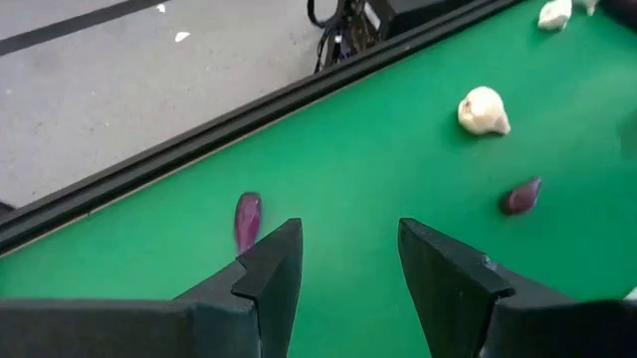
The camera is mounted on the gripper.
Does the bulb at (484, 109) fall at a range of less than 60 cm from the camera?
yes

